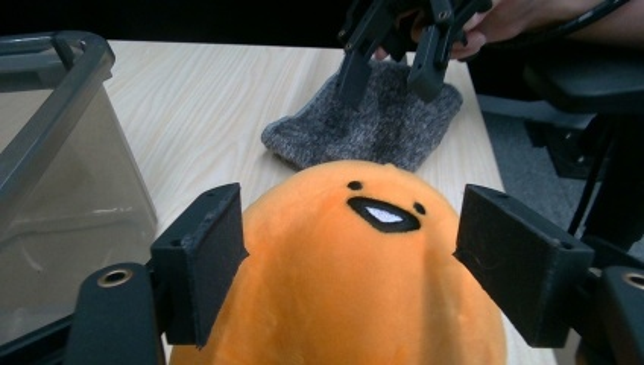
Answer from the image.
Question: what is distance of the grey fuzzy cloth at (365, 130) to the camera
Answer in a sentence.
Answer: I'd estimate 25.8 cm.

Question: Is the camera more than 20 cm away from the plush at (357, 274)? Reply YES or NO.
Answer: NO

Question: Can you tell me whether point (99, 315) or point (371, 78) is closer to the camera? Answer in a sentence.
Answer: Point (99, 315) is the nearer one.

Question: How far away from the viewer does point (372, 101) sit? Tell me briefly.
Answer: 30.9 cm.

